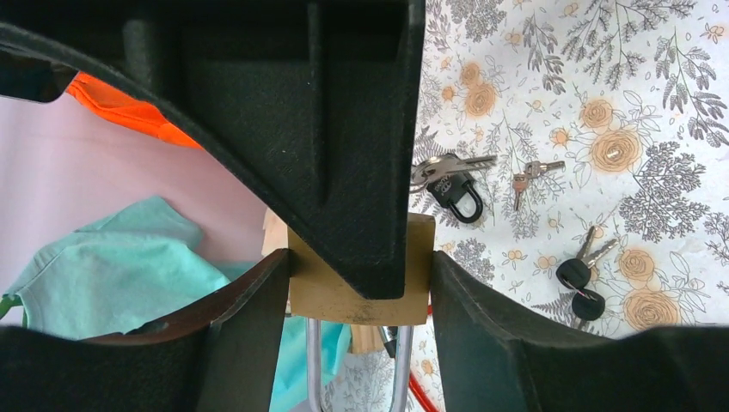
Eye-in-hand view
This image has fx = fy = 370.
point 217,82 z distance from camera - 0.086 meters.
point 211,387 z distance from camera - 0.070 meters.
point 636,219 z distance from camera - 0.326 meters.
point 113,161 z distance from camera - 0.639 meters.
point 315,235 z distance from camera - 0.097 meters.
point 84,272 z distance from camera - 0.514 meters.
